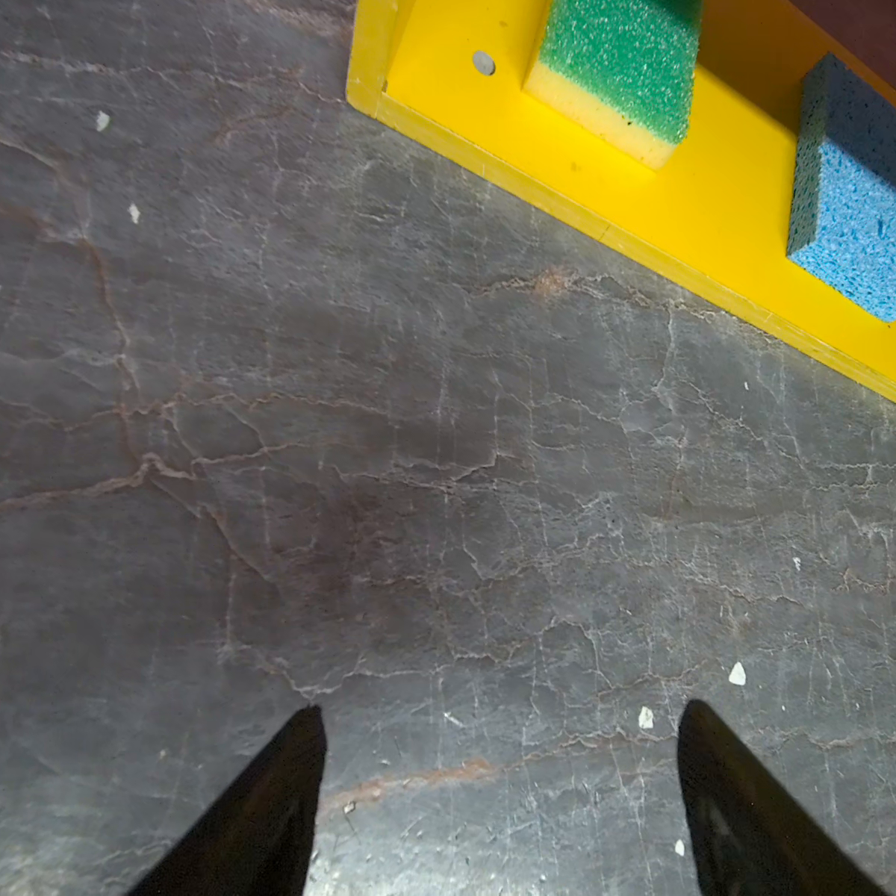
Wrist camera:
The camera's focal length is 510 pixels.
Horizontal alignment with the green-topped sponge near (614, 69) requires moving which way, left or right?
right
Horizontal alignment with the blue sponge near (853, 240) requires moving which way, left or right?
right
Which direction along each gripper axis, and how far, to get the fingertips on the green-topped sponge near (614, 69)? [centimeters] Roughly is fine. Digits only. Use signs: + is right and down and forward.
[5, -12, 18]
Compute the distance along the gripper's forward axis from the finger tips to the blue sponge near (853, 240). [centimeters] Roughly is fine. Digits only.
20
